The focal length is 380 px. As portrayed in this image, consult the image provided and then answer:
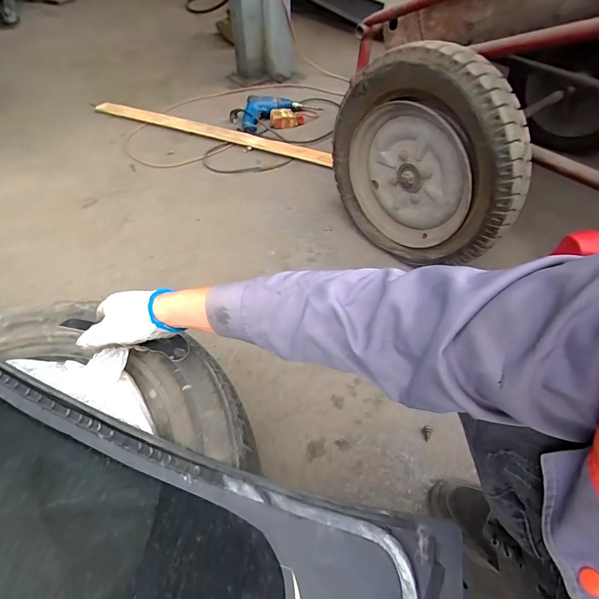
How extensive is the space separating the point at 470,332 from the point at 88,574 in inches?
16.74

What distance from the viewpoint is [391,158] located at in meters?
0.881

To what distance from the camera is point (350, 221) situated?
3.458 feet

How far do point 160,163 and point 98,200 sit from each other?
0.245 meters

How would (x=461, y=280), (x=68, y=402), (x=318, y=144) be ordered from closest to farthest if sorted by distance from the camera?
1. (x=461, y=280)
2. (x=68, y=402)
3. (x=318, y=144)

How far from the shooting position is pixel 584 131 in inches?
51.16

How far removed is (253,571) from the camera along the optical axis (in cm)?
35.6

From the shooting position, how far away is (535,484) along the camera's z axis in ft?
0.934

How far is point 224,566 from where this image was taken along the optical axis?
0.361 meters

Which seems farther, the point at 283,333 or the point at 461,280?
the point at 283,333

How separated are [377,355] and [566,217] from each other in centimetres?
110.1

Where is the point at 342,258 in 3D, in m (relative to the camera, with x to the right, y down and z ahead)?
(0.113, -0.109, 0.993)

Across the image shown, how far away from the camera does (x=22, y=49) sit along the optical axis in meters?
1.701

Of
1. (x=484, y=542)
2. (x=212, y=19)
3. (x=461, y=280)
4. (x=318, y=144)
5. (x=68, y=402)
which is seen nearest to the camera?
(x=461, y=280)

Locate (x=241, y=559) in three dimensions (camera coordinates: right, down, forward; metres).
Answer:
(-0.056, 0.252, 0.363)

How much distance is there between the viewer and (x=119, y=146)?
1.326 meters

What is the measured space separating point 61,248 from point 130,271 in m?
0.197

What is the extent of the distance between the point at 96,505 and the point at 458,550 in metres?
0.371

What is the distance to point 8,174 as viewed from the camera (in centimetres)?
115.0

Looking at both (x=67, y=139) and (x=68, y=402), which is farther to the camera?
(x=67, y=139)

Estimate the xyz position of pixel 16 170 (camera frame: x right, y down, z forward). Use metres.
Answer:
(-0.882, -0.401, 1.170)

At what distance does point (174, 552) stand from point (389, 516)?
21.7 cm

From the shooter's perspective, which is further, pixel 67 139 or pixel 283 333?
pixel 67 139
